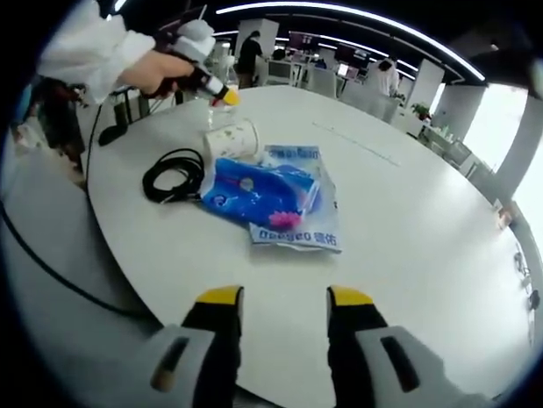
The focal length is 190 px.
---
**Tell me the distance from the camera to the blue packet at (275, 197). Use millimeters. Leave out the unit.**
231

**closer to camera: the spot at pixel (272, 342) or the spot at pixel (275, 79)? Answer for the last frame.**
spot at pixel (272, 342)

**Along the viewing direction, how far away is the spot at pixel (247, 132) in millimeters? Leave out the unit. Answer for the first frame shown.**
286

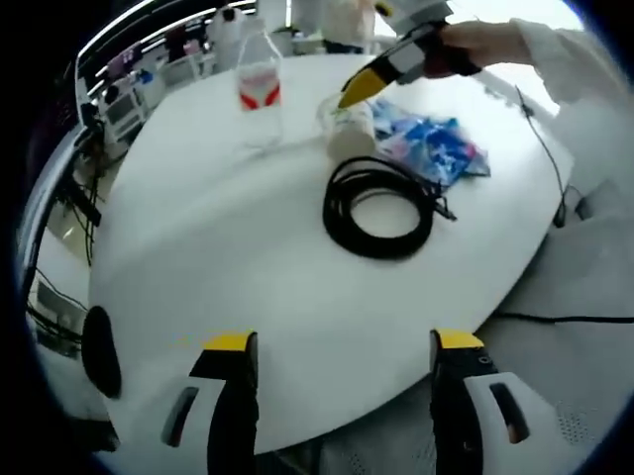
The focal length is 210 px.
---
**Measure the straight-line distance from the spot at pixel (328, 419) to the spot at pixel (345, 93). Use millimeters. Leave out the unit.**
272

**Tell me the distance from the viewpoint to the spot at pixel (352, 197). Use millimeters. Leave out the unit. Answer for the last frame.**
198

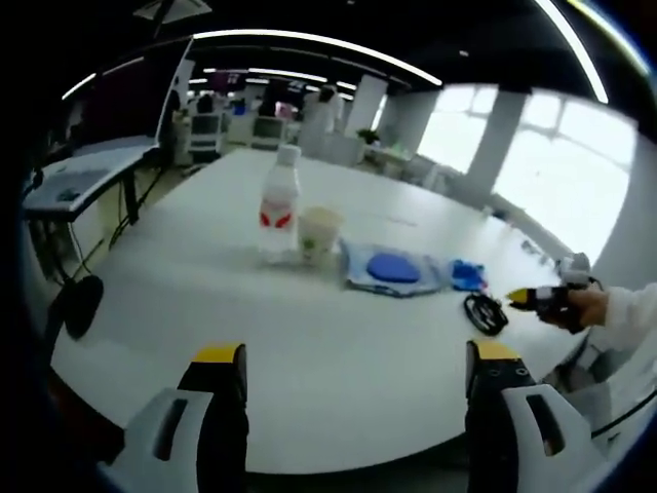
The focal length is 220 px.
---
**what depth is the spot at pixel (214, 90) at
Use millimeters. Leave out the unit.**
2114

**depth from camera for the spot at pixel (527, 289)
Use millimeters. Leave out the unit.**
314

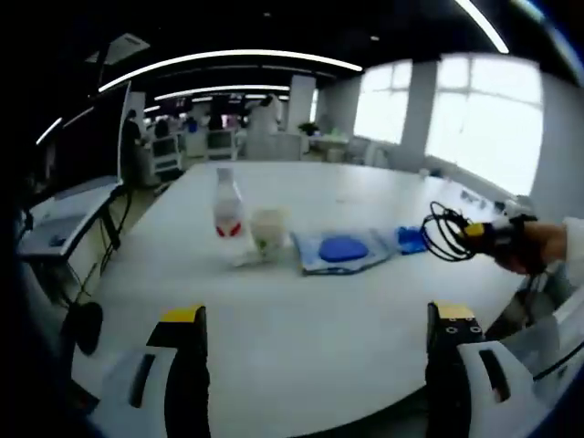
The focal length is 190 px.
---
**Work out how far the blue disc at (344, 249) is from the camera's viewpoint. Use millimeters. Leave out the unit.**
392

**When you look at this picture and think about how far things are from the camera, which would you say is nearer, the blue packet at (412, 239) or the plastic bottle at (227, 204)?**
plastic bottle

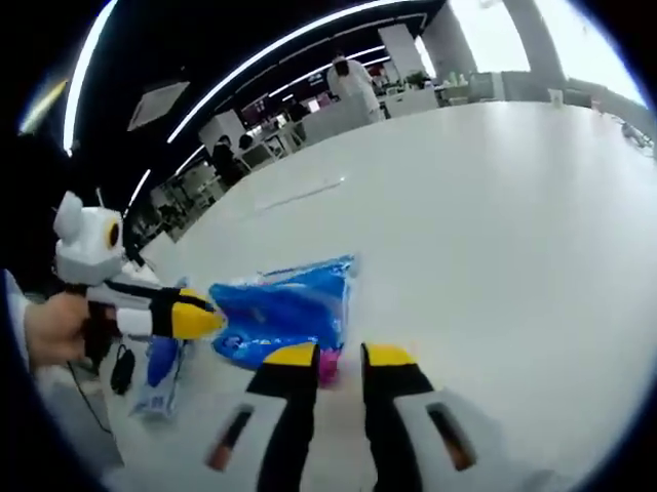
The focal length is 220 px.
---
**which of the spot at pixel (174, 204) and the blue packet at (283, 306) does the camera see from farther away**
spot at pixel (174, 204)

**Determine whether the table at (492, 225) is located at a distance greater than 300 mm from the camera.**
no

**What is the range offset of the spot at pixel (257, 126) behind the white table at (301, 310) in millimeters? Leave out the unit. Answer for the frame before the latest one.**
2065

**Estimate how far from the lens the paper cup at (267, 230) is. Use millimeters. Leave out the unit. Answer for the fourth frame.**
313

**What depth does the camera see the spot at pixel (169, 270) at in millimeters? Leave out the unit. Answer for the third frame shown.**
241

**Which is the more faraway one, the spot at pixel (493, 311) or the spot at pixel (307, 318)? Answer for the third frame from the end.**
spot at pixel (493, 311)

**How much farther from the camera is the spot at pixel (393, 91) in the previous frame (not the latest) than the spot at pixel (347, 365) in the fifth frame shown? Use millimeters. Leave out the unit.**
2588

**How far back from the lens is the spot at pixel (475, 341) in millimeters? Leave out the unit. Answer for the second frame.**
83

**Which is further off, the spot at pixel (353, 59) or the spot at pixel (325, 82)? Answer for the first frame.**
spot at pixel (353, 59)

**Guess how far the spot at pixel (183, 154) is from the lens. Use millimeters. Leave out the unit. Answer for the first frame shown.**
316

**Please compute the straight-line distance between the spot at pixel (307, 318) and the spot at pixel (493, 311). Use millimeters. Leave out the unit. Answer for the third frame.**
360

